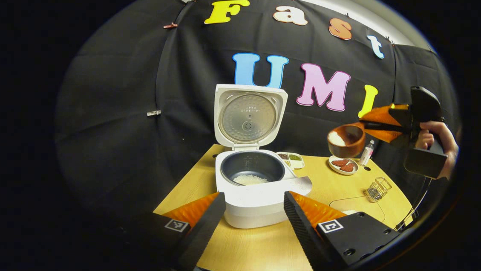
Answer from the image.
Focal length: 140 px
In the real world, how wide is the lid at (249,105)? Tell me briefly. Around 23.3 cm, I'd say.
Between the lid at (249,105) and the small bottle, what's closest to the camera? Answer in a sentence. The lid is closer.
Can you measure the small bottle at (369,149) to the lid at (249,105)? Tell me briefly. roughly 77.0 cm
